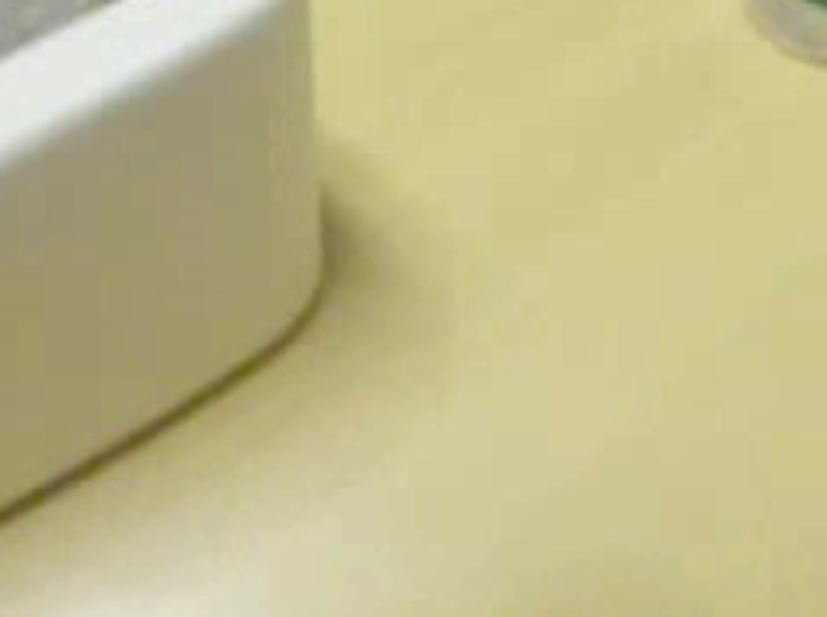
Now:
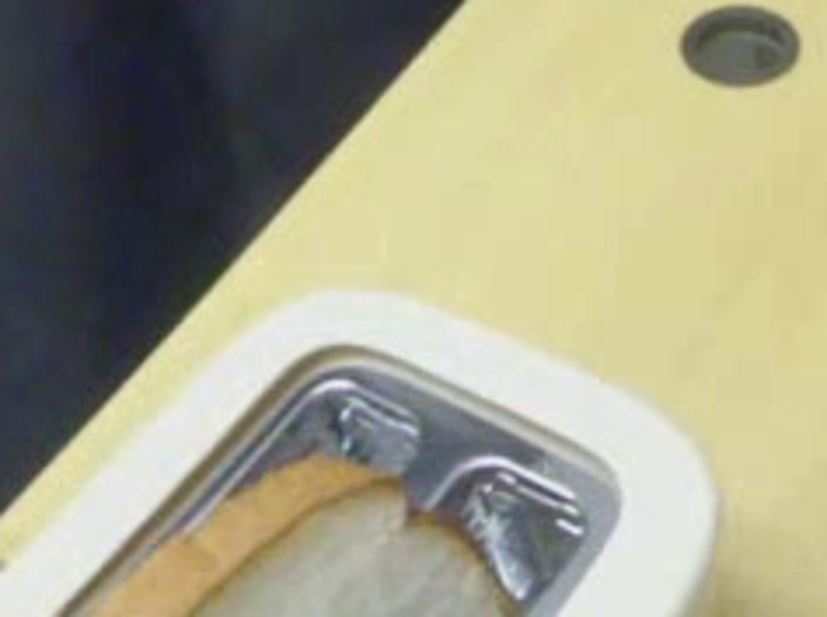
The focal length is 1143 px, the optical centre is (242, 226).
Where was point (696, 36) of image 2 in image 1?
out of view
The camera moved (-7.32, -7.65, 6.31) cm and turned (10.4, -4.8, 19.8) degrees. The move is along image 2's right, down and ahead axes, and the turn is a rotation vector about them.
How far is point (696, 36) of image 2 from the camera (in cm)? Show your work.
In image 1: out of view, so can't triangulate
Depth by eye ~ 52.0 cm
